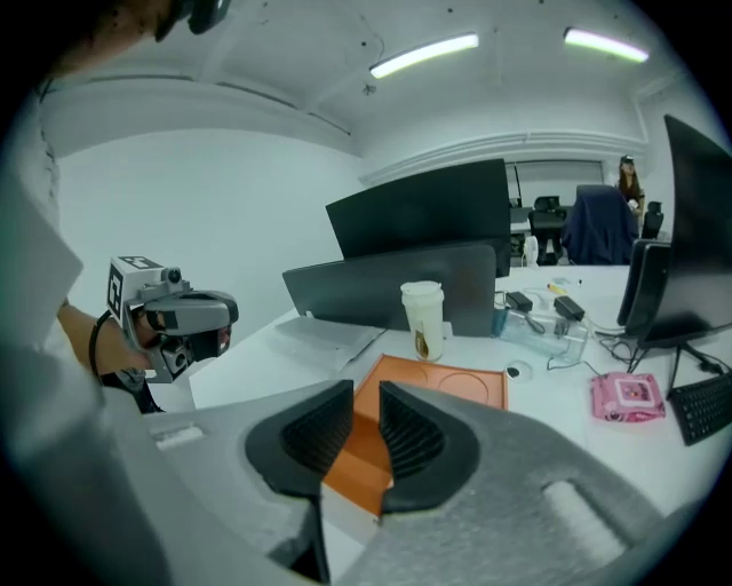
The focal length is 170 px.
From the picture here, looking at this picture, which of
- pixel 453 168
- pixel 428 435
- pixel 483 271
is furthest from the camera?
pixel 453 168

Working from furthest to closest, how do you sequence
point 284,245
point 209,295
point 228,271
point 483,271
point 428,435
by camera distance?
point 284,245 > point 228,271 > point 483,271 > point 209,295 > point 428,435

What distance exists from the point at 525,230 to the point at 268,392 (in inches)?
136.74

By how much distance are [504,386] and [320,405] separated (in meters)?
0.295

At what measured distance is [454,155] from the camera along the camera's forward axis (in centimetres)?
215.2

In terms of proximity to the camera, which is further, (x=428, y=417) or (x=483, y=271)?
(x=483, y=271)

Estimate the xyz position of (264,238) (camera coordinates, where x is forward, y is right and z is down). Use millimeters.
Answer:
(1482, -1009, -530)

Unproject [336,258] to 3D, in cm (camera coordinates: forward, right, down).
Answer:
(227.5, -43.5, -47.6)

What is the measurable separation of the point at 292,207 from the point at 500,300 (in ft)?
6.720

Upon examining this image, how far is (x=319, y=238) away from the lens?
80.61 inches

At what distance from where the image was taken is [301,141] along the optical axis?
5.968 ft

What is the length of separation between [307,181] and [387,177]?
165.4 centimetres

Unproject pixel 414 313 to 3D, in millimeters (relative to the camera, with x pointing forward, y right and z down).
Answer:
(349, 94, 41)

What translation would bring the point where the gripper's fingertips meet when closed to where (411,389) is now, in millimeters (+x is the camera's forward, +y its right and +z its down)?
(-12, 32, 5)

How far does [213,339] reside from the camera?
17.0 cm

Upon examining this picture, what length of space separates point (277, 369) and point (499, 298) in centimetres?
82.6

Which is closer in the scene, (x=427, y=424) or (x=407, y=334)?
(x=427, y=424)

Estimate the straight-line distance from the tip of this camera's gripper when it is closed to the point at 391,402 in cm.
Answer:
2.7

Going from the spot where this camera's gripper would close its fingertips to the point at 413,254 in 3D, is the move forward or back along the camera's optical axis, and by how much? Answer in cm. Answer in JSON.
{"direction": "forward", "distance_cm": 31.6}

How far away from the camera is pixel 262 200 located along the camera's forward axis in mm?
1444

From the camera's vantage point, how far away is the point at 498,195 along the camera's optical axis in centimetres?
38.8

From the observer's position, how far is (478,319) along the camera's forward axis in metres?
0.406

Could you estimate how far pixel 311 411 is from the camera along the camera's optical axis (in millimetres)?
64

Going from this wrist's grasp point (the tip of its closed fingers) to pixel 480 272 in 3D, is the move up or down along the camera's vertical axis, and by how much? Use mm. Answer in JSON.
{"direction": "up", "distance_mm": 100}

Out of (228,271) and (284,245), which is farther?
(284,245)

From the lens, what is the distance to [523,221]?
7.632 ft

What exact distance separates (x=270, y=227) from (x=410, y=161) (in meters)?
2.420
